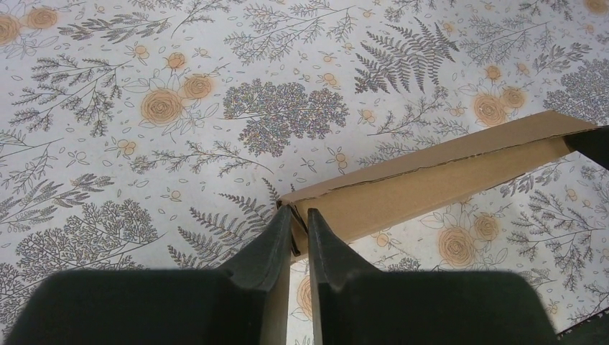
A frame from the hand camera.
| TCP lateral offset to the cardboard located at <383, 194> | right 44 millimetres |
